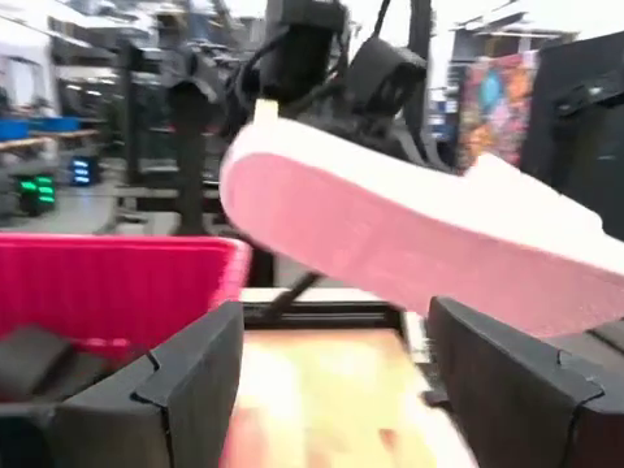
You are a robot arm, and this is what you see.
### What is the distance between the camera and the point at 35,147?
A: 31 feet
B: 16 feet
B

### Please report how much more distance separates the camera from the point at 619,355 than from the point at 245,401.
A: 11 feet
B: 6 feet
B

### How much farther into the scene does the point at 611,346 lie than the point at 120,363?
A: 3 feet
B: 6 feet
B

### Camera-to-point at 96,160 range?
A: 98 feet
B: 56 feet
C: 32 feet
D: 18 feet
D

